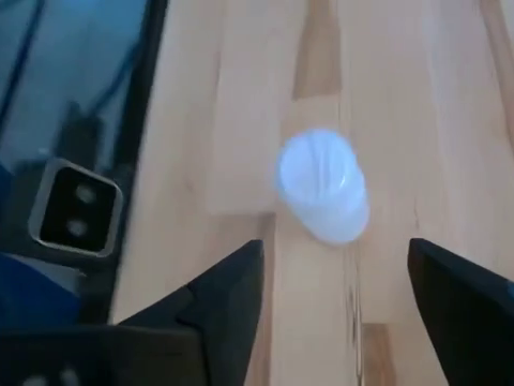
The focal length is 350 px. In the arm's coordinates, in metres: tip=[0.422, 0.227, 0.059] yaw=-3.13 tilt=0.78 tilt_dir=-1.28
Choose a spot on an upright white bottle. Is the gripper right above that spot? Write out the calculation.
Upright white bottle: at (323, 198)
Where the gripper would land: (366, 280)
Error right in the image: about -0.007 m
Error up in the image: about 0.020 m
Image right, in the arm's axes = (cos(yaw), sin(yaw)) = (cos(-3.13), sin(-3.13)) = (-1.000, -0.012)
Image up, in the arm's axes = (-sin(yaw), cos(yaw)) = (0.012, -1.000)
Move = error right * image right + error up * image up = -0.007 * (-1.000, -0.012) + 0.020 * (0.012, -1.000) = (0.007, -0.020) m
New position = tip + move = (0.422, 0.227) + (0.007, -0.020) = (0.429, 0.207) m
Distance to move = sqrt(0.007^2 + (-0.020)^2) = 0.021 m
Lined up (within 0.02 m)? 0.021 >= 0.02, so no
